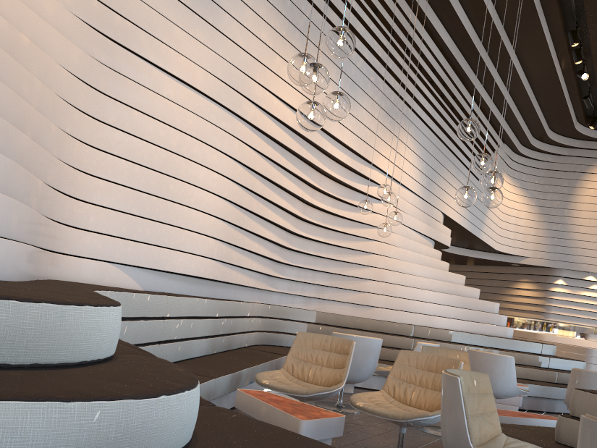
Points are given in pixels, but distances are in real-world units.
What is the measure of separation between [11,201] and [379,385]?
6.24 metres

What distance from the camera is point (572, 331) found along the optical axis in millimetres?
16269

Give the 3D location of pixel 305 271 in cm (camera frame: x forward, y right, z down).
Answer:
(839, 10, 63)

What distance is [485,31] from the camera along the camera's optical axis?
10.5m

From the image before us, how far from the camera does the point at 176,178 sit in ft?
16.6

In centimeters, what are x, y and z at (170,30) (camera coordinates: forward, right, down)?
(486, -93, -139)

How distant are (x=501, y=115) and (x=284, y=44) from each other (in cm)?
845

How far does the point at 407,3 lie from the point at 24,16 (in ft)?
21.4

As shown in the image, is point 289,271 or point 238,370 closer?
point 238,370

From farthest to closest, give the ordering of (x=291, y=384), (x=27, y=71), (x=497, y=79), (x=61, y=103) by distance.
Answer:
1. (x=497, y=79)
2. (x=291, y=384)
3. (x=61, y=103)
4. (x=27, y=71)

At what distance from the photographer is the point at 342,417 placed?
3650 mm

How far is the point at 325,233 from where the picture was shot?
8.26 metres

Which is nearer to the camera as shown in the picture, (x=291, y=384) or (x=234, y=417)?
(x=234, y=417)

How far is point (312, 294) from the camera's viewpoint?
8.54m

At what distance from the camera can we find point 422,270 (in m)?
9.47

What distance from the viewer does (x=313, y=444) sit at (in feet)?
6.47

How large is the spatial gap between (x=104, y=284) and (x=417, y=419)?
230 centimetres

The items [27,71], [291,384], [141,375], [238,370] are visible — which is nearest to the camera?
[141,375]

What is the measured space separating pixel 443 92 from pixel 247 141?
5.77m

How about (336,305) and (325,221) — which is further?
(336,305)

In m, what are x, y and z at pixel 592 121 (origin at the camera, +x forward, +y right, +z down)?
(14.56, 6.48, -2.23)

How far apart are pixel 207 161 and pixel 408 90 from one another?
15.5 ft

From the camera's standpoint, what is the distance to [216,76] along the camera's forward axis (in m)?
5.37
